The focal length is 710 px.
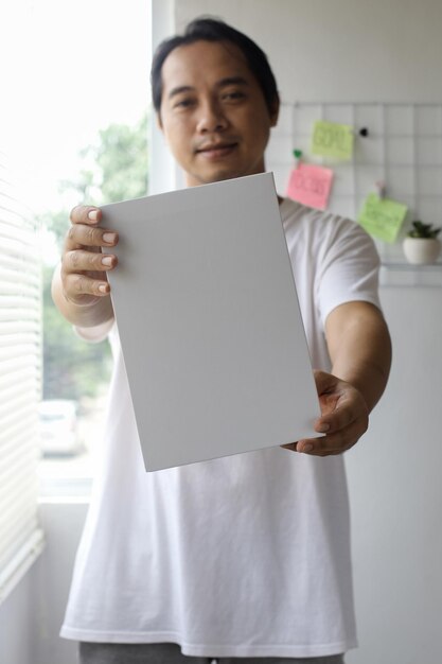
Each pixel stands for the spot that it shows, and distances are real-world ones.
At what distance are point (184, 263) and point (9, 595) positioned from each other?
0.96 meters

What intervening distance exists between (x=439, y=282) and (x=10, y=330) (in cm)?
101

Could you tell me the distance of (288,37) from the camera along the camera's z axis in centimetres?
172

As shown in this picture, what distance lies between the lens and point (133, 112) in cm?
192

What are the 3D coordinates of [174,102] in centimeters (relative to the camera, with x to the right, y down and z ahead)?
(-8, -40, 124)

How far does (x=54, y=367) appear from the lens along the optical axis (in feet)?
6.59

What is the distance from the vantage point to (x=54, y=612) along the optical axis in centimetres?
170

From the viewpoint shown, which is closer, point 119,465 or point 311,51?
point 119,465

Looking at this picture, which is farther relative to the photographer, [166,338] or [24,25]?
[24,25]

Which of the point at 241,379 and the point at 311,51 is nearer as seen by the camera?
the point at 241,379

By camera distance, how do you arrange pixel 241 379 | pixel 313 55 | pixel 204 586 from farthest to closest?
pixel 313 55, pixel 204 586, pixel 241 379

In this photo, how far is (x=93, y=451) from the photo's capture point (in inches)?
77.6

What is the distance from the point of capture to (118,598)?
3.84 feet

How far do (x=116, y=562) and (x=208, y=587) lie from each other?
160mm

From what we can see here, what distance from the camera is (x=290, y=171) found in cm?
175

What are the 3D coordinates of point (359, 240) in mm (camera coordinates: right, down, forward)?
(237, -156, 1219)

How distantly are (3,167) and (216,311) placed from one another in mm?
728

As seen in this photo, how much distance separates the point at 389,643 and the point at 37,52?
172 centimetres

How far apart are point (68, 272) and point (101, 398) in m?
1.12

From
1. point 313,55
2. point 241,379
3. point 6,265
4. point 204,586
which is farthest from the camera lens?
point 313,55

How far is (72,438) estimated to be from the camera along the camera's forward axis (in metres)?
1.99

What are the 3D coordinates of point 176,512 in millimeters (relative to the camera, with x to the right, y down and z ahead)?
(-72, 293, 1157)

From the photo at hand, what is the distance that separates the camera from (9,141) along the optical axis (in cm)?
142
